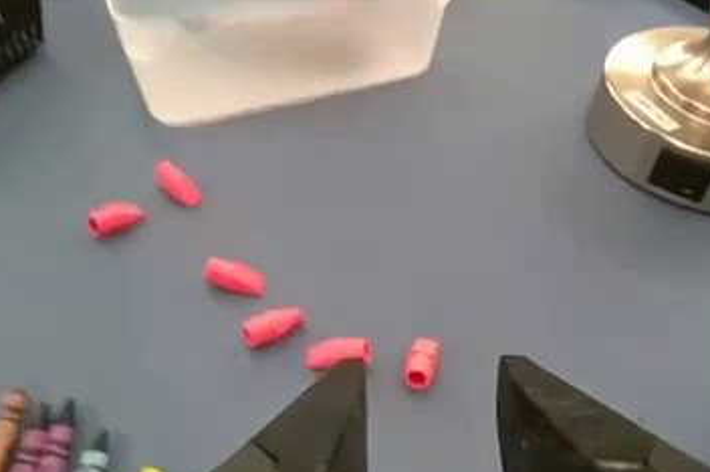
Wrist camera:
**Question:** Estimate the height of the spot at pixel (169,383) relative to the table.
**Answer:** It's 0.000 meters up.

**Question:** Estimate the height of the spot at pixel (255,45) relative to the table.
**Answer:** Its height is 0.043 meters.

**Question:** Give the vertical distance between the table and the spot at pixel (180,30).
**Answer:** It's 0.058 meters up.

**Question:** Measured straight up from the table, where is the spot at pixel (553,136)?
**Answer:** Its height is 0.000 meters.

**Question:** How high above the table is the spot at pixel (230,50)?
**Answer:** Its height is 0.042 meters.

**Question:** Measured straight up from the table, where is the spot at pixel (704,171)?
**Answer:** Its height is 0.024 meters.

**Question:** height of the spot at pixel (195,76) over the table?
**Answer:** Its height is 0.032 meters.

